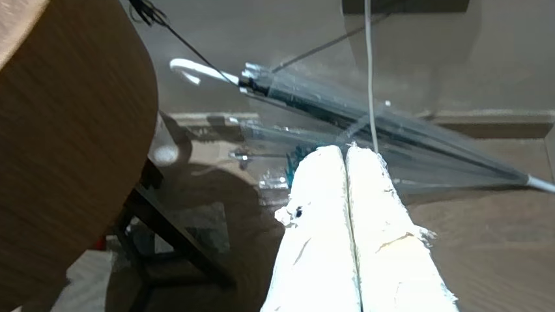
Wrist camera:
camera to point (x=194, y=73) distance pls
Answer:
75.1 cm
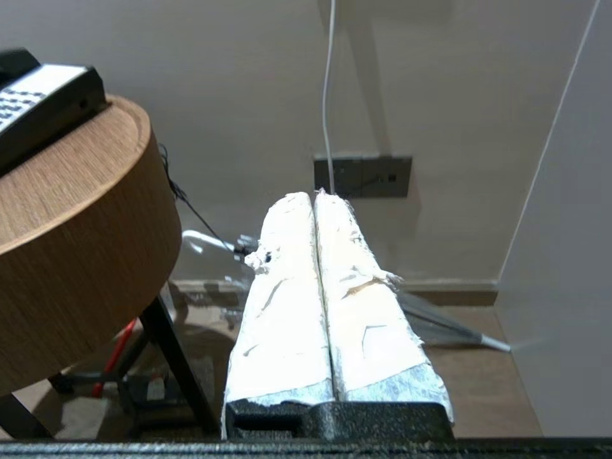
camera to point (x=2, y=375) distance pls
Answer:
36.7 cm
